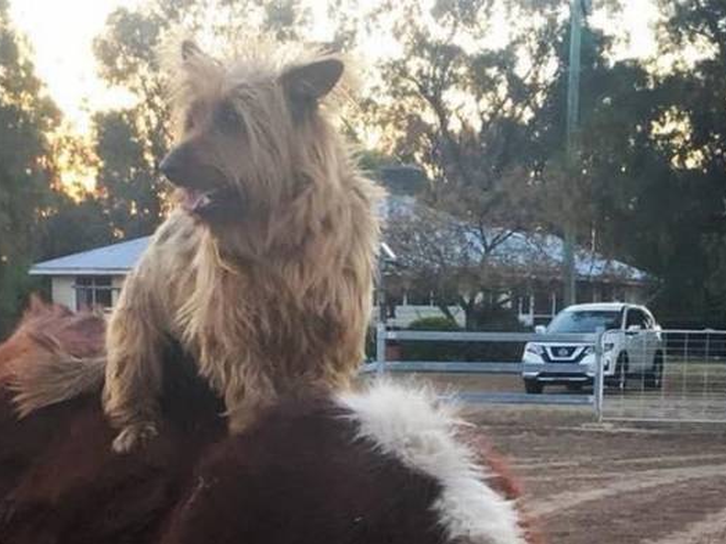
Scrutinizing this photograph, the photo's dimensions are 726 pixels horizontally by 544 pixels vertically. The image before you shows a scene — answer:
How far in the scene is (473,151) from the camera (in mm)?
42329

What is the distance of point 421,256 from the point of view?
3380 cm

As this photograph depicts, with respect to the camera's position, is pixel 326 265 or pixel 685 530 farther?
pixel 685 530

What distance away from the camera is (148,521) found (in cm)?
212

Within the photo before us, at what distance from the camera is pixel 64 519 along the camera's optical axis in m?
2.26

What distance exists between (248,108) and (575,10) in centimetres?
3188

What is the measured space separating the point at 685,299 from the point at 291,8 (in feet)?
59.6

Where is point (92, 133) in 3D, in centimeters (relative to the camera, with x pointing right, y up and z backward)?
(-1170, 599, -4843)

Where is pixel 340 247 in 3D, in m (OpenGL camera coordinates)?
(-0.05, 0.06, -2.60)

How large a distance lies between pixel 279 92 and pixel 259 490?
1.16 m

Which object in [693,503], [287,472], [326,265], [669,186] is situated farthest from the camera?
[669,186]

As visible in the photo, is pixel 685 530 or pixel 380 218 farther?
pixel 685 530

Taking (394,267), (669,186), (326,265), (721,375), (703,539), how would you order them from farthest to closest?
(394,267)
(669,186)
(721,375)
(703,539)
(326,265)

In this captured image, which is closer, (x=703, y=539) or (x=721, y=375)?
(x=703, y=539)

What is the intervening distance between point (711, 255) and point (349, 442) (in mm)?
26504

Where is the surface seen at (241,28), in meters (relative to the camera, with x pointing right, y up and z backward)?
(-0.34, 0.69, -3.17)

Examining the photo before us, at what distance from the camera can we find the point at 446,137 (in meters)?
41.3

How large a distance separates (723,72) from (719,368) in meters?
7.84

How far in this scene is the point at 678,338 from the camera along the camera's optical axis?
18.0 m

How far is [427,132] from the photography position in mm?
41297

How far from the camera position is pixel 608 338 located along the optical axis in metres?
18.4

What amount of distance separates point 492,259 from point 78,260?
1705 centimetres

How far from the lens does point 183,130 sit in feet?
9.00
